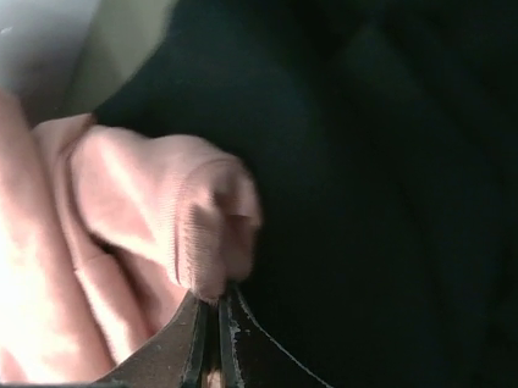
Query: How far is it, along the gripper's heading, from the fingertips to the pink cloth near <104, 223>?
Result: Approximately 0.021 metres
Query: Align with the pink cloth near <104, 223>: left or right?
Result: Left
